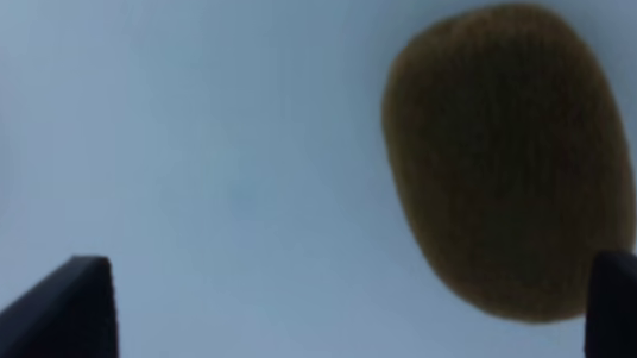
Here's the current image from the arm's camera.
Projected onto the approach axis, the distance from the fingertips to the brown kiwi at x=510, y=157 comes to 8 cm.
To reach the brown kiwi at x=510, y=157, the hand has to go right.
